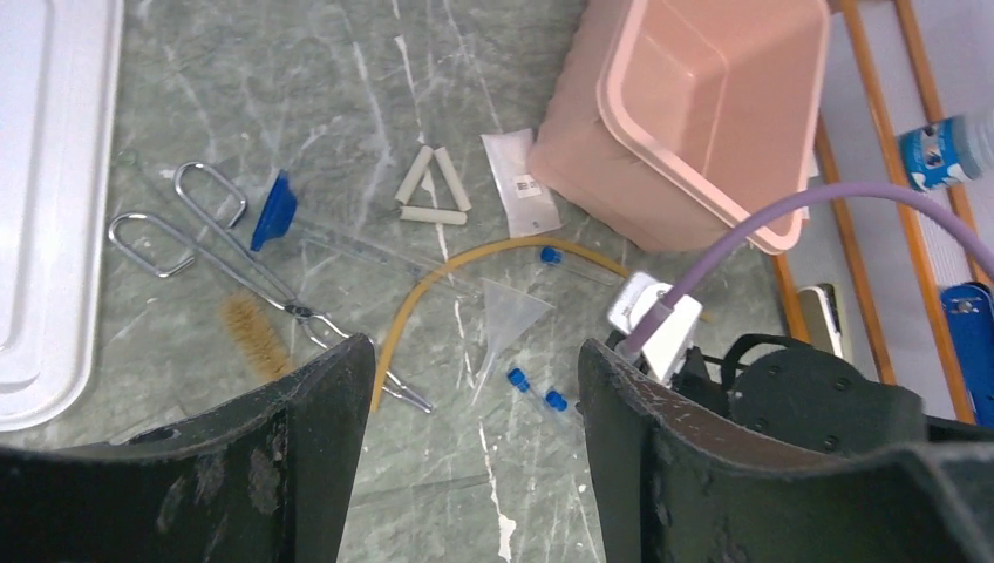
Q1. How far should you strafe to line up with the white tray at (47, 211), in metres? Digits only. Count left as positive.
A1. 0.25

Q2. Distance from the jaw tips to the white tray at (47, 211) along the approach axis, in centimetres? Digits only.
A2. 13

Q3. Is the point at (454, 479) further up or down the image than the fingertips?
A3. down

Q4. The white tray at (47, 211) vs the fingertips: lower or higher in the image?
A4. higher

